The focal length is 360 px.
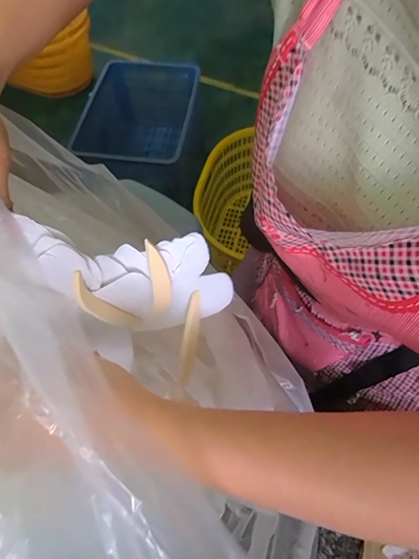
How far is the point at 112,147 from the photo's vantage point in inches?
65.24

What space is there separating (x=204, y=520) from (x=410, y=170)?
212 millimetres

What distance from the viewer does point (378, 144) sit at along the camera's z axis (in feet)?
0.667

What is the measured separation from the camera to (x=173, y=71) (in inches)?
72.05

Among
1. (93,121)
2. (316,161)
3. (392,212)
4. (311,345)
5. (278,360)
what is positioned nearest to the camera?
(392,212)

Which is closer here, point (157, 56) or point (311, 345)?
point (311, 345)

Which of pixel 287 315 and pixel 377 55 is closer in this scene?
pixel 377 55

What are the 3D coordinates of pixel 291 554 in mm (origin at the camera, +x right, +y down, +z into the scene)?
(63, 213, 282)

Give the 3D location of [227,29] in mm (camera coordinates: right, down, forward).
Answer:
(112, -1555, 2261)

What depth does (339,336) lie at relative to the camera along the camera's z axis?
1.353ft

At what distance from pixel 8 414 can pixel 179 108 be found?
75.99 inches

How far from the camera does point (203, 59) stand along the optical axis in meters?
2.255

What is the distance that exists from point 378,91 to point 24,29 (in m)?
0.220

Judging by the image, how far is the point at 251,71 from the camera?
2.379 meters

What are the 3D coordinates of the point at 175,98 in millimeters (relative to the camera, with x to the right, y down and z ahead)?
(-172, -921, 1845)

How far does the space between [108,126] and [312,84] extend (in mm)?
1621

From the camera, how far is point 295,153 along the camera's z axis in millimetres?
246

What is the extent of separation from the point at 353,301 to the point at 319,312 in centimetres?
16.2

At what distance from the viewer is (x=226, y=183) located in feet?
4.883

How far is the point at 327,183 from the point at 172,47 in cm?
229.3

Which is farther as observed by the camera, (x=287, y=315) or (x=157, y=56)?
(x=157, y=56)

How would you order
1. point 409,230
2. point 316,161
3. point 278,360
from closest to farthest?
point 409,230, point 316,161, point 278,360

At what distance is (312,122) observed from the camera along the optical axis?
0.229 meters
